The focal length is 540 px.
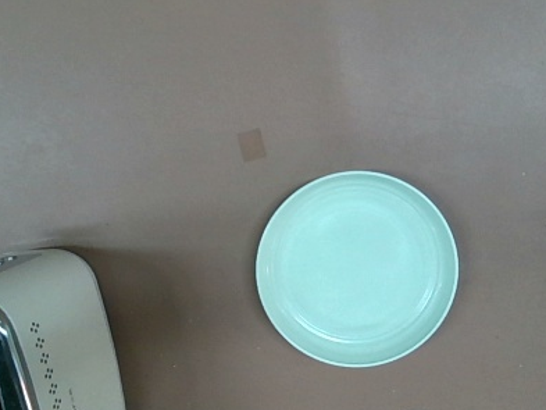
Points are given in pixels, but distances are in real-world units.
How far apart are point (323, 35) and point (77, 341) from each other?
36.8 cm

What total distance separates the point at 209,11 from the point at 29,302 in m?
0.32

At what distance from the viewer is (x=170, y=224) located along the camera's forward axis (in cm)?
55.9

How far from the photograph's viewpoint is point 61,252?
1.781ft

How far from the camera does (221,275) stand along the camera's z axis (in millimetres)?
563

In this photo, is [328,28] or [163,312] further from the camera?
[163,312]

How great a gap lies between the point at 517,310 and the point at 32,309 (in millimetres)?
462

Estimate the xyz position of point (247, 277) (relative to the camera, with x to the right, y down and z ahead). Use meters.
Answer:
(-0.026, 0.076, 0.561)

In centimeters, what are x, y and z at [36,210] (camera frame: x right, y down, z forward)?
(-24.8, 0.6, 56.6)

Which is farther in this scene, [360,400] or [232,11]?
[360,400]

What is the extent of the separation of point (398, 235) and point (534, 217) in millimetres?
139

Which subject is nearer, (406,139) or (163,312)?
(406,139)

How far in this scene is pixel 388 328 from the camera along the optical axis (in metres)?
0.55

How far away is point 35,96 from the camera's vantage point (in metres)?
0.55

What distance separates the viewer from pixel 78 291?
510 millimetres

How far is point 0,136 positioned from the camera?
22.02 inches

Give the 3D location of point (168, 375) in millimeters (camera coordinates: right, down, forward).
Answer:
(-113, 186, 579)

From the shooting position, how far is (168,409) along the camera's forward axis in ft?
1.92

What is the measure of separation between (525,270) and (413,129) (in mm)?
185

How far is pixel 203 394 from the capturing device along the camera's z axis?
58.0cm

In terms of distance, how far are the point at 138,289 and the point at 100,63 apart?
235 millimetres
